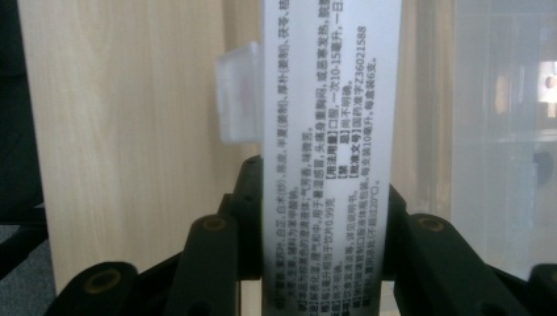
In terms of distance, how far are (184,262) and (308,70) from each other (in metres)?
0.05

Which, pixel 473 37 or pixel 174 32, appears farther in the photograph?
pixel 473 37

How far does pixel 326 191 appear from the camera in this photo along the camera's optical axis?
67mm

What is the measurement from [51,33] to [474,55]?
42.2cm

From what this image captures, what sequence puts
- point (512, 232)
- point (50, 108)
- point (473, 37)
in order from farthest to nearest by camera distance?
point (512, 232)
point (473, 37)
point (50, 108)

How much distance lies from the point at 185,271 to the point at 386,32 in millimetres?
66

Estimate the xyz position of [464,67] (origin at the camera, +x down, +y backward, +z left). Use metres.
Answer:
(-0.098, -0.308, -0.203)

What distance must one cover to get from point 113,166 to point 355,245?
0.28 meters

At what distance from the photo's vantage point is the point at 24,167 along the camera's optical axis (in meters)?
0.34

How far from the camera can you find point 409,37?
297mm

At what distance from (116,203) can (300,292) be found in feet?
0.89

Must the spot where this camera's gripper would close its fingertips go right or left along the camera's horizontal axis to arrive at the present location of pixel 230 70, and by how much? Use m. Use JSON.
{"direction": "left", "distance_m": 0.043}

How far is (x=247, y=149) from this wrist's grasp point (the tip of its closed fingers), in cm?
18.5

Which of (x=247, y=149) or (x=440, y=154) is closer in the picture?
(x=247, y=149)

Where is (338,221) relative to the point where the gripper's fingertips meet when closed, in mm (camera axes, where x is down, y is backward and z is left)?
(9, 44, -6)

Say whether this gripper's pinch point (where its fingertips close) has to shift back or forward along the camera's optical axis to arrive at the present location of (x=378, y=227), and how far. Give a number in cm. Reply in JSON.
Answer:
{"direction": "back", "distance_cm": 4.2}

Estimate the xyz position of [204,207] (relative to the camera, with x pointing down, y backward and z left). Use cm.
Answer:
(5.1, -29.5, 7.6)

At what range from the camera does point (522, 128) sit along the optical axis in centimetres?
32.8

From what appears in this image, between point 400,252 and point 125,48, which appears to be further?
point 125,48

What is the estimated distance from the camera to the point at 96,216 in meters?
0.28

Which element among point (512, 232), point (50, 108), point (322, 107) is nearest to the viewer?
point (322, 107)

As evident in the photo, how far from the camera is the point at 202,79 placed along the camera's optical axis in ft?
0.91

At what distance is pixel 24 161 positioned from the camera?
1.126 feet

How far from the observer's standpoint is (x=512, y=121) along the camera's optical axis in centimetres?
32.5

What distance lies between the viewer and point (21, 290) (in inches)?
36.85

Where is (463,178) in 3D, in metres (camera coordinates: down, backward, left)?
(0.024, -0.327, -0.213)

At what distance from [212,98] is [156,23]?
85mm
